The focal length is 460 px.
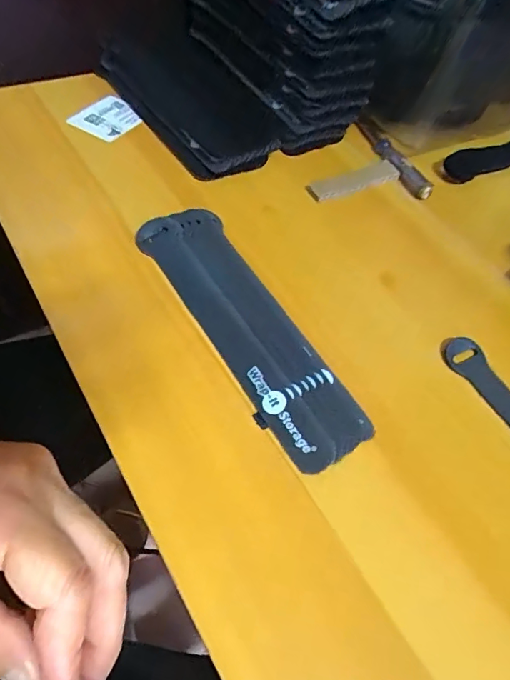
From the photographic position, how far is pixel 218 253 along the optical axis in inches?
12.75

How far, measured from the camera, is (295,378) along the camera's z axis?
0.878 ft

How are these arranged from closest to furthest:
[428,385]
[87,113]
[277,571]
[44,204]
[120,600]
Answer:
[120,600] → [277,571] → [428,385] → [44,204] → [87,113]

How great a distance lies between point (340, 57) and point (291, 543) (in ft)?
1.222

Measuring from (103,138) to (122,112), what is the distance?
1.77 inches

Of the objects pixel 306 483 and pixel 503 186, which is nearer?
pixel 306 483

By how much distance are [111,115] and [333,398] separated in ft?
1.093

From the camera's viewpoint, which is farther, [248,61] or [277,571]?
[248,61]

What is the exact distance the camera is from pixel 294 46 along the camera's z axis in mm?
381

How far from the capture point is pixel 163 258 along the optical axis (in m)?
0.317

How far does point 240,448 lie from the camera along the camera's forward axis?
0.804ft

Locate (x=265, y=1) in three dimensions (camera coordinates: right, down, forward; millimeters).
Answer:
(9, -287, 394)

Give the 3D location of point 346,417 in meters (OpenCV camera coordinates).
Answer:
(0.051, 0.043, 0.257)

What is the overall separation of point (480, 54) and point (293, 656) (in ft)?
1.498

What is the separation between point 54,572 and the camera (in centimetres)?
14.9

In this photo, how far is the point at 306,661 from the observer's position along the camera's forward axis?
0.643 ft

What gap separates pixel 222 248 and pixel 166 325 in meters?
0.078

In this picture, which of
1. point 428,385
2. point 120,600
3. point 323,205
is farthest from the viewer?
point 323,205

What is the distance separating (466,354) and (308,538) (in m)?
0.158

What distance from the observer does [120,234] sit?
326 mm

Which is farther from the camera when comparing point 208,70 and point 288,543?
point 208,70

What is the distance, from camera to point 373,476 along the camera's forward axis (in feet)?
0.806

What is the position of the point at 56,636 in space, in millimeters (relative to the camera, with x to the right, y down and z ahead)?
(-64, 95, 149)
